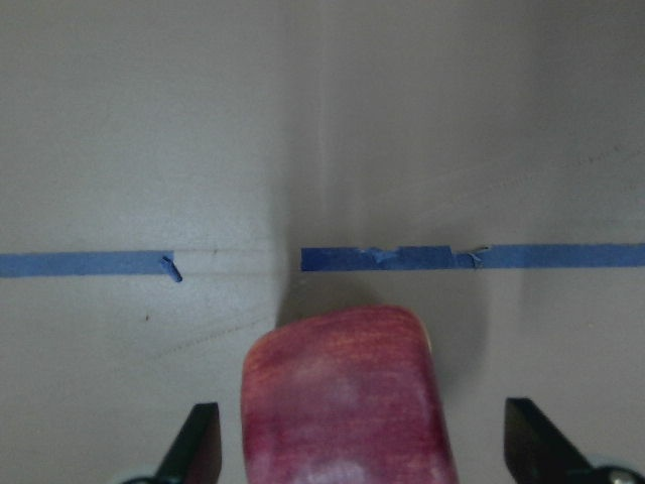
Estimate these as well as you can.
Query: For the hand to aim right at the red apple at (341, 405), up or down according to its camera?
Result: up
